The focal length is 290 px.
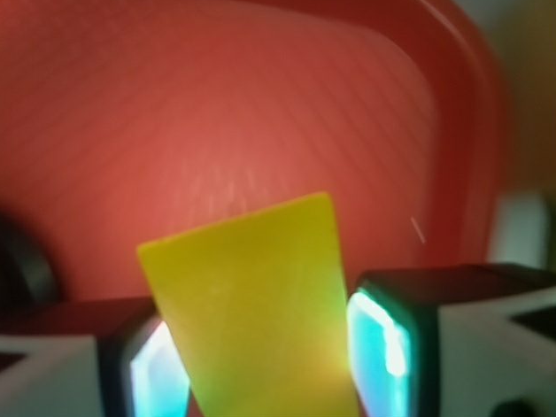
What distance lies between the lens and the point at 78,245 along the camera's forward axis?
0.336 feet

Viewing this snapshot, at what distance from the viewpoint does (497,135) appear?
4.19 inches

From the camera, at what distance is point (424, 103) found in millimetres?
116

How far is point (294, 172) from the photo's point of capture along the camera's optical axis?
11.1 centimetres

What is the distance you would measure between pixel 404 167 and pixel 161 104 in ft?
0.318

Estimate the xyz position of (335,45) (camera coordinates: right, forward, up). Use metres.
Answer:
(0.023, 0.116, 0.065)

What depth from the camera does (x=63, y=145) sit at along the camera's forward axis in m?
0.104

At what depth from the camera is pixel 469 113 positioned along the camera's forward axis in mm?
107

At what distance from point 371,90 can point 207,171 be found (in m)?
0.072

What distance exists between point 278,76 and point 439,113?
65mm

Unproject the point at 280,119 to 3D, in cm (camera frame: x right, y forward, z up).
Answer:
(0.1, 11.2, 3.4)

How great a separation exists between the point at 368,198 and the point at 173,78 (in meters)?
0.089

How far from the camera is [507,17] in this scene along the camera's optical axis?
0.105 meters

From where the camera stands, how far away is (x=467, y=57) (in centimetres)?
10.5
